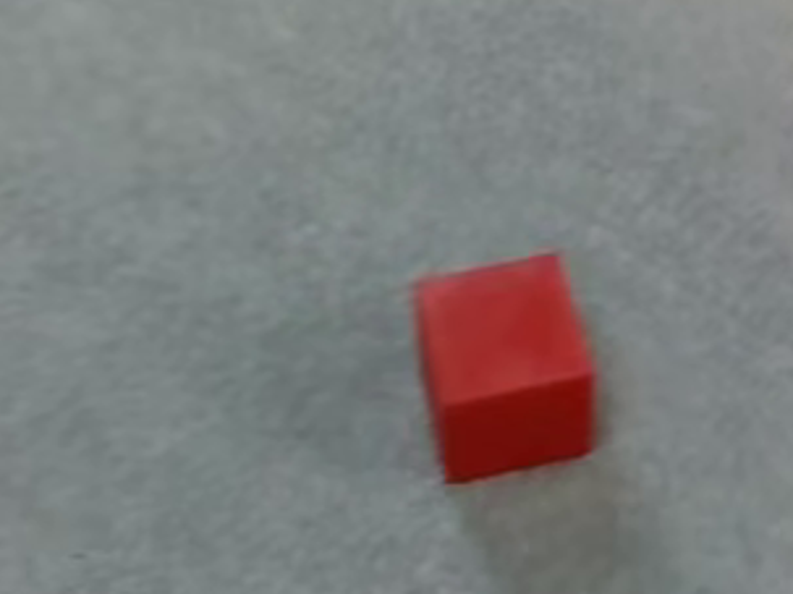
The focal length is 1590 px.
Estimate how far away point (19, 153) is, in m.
0.484
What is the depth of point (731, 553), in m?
0.405
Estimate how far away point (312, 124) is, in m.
0.488
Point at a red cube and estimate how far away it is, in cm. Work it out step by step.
Location: (506, 349)
Edge pixels: (487, 267), (527, 468)
Apparent size = √((527 − 487)² + (468 − 267)²) = 205 px
Real size ≈ 5.3 cm
Distance = focal length × real size / apparent size = 1590 × 5.3 / 205 = 41.1 cm
